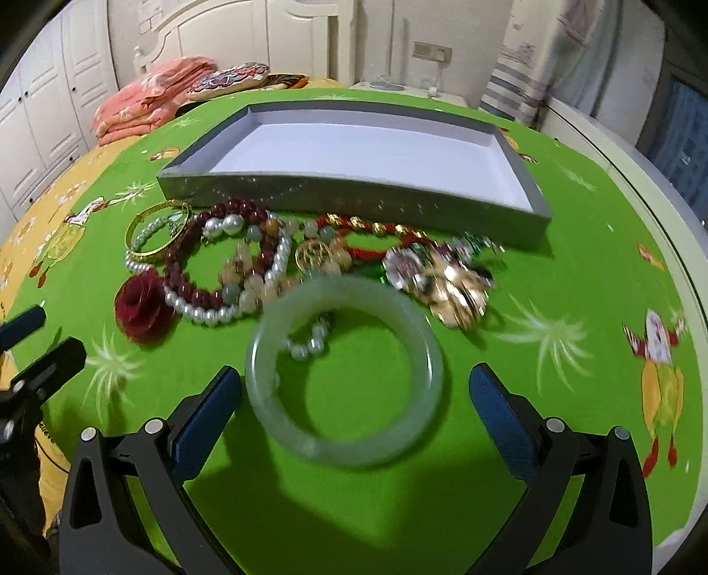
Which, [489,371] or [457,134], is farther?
[457,134]

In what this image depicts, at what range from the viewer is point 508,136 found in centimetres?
29.5

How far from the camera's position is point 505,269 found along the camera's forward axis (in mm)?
153

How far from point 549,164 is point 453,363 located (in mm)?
320

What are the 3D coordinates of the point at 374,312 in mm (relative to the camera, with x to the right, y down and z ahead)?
(8, 9, 123)

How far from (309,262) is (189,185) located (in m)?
0.121

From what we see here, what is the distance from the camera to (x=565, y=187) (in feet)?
0.752

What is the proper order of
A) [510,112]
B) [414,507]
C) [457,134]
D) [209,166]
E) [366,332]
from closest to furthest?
[414,507], [366,332], [209,166], [457,134], [510,112]

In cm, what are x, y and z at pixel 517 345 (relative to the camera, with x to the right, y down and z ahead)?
(8.5, 2.8, 12.4)

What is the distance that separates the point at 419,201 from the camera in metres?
0.149

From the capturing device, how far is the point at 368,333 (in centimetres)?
12.8

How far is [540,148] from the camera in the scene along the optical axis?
292 millimetres

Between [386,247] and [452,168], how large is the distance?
4.76 inches

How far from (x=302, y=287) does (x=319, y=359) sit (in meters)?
0.034

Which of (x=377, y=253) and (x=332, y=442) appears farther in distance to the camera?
(x=377, y=253)

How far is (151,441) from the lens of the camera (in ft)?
0.180

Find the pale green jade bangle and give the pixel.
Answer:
(344, 372)

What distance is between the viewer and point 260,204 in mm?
171
